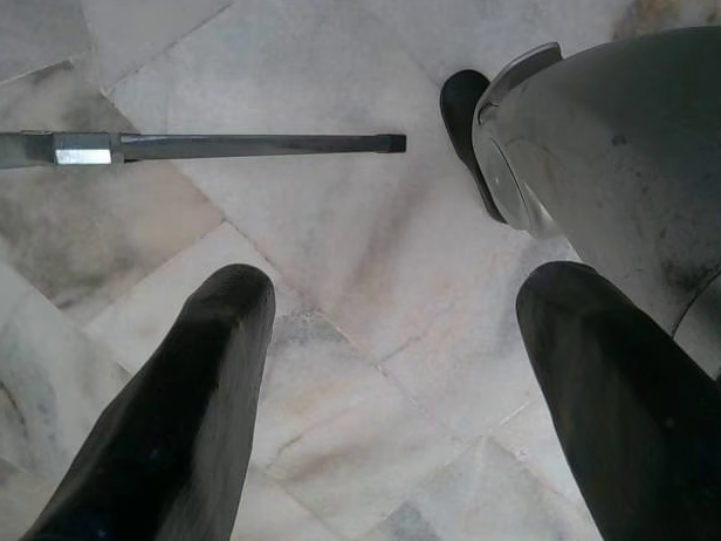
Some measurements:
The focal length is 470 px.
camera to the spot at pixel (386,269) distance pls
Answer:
Somewhere near 24.6 inches.
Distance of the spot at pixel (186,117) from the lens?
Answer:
Estimated at 23.5 inches.
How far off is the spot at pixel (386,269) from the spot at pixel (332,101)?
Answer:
The distance is about 8.9 inches.
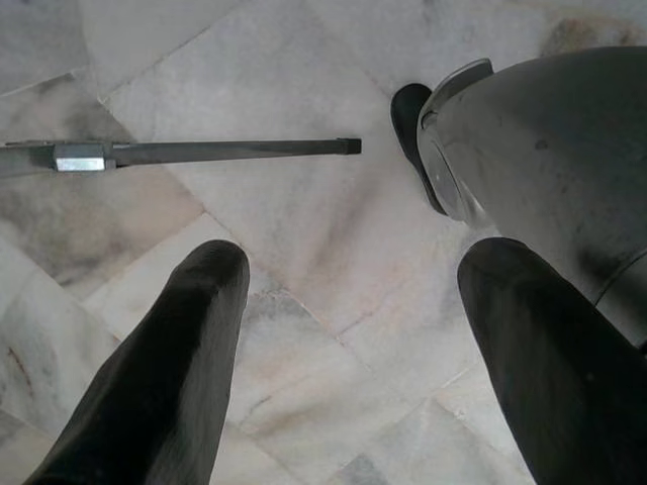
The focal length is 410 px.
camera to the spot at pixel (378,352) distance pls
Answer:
Somewhere near 26.1 inches.
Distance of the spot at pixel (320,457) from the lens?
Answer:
Estimated at 28.8 inches.
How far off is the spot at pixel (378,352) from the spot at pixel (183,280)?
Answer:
The distance is about 24.4 inches.
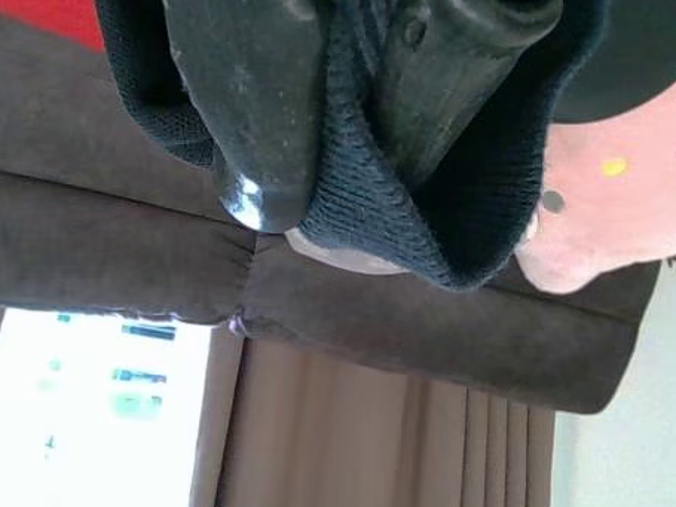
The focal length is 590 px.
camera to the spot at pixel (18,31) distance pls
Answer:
Somewhere near 32.1 inches.
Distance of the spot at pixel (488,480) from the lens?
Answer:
Estimated at 52.8 inches.
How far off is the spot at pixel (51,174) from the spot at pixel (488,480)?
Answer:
The distance is about 43.8 inches.
